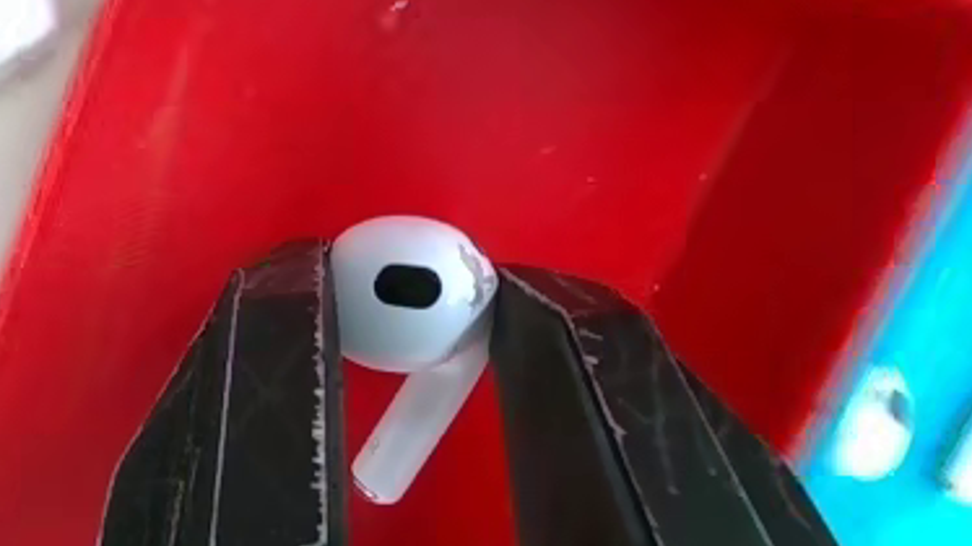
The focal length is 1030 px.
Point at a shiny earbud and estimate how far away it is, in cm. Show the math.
Location: (414, 284)
Endpoints: (357, 363), (486, 349)
Apparent size = √((486 - 357)² + (363 - 349)²) = 130 px
True size ≈ 1.3 cm
Distance from the camera = focal length × true size / apparent size = 1030 × 1.3 / 130 = 10.3 cm
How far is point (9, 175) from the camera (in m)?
0.104
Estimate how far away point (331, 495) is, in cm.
6.4
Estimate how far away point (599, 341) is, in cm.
8.0
